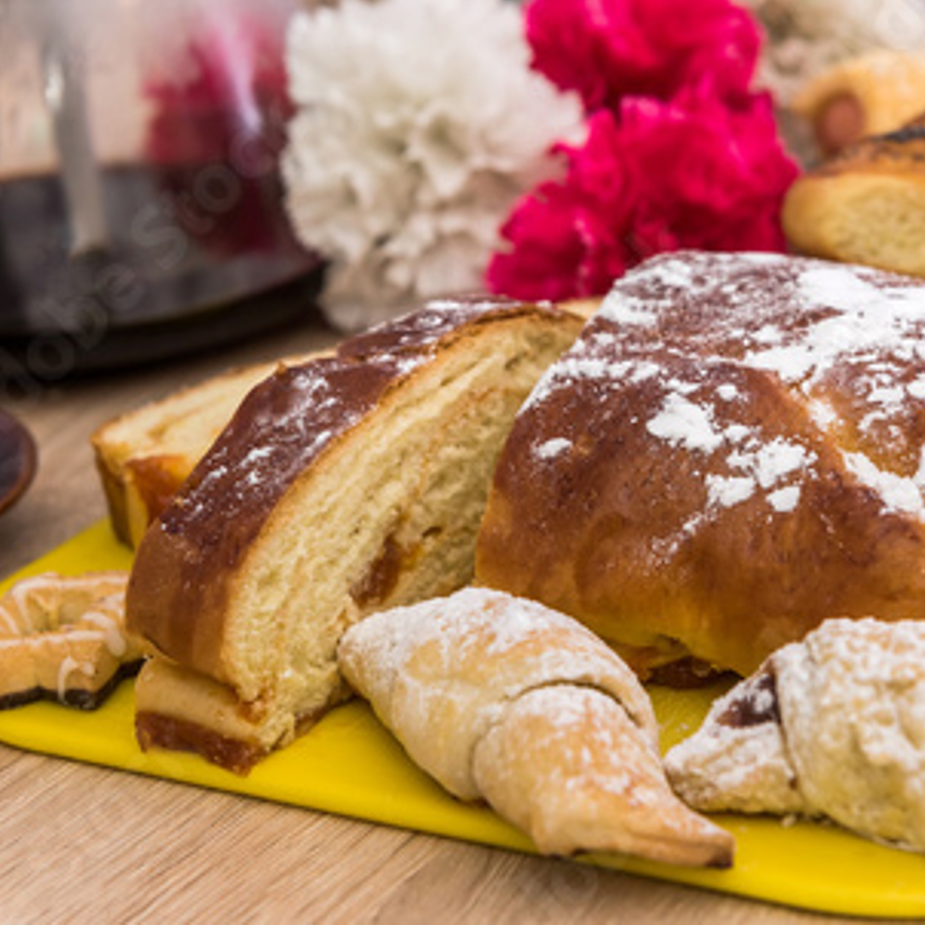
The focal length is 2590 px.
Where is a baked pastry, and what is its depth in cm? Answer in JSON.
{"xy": [865, 476], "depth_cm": 45.7}
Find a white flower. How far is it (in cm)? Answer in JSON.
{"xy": [415, 142], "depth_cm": 64.0}
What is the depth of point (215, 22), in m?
0.64
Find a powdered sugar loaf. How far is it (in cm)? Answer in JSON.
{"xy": [822, 359], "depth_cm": 47.8}
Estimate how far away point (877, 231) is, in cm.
59.3
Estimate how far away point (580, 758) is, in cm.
41.9
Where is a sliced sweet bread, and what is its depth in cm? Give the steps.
Position in the image: (326, 522)
Opposite edges: (142, 742), (509, 301)
Apparent size = √((509 - 142)² + (742 - 301)²) = 574 px
Real size ≈ 10.7 cm
Depth = focal length × real size / apparent size = 2590 × 10.7 / 574 = 48.3 cm
